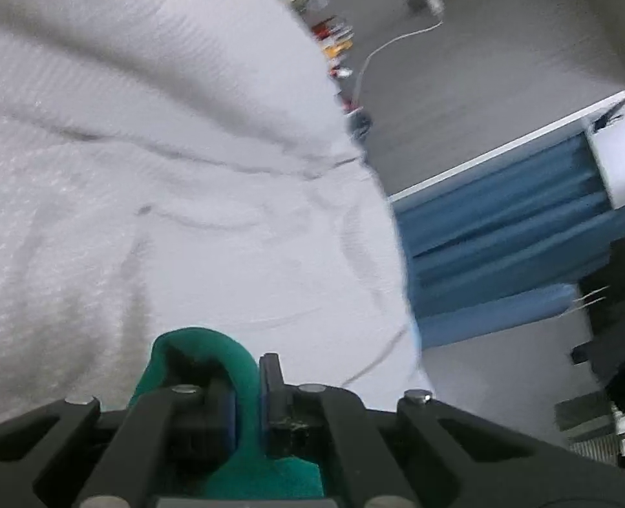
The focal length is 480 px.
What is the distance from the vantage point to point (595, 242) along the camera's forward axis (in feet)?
5.57

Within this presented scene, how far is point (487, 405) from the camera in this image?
203.7cm

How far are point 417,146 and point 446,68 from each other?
0.748ft

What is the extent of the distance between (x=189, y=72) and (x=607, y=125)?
73.65 inches

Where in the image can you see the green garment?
[205, 354]

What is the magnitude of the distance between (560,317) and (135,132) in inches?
79.48

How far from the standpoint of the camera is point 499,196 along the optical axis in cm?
187.8

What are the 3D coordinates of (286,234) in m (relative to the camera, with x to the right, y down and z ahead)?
(-0.024, -0.018, 0.445)

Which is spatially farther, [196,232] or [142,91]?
[196,232]

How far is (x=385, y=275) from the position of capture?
59.3 centimetres

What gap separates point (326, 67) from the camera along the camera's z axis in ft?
1.72

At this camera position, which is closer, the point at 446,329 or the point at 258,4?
the point at 258,4

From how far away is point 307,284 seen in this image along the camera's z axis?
1.493 ft

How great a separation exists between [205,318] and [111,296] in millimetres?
89

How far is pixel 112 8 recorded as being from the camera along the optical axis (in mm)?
189

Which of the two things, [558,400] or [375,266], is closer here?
[375,266]

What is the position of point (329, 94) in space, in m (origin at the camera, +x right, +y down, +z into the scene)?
(0.021, -0.175, 0.510)

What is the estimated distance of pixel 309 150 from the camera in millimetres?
476
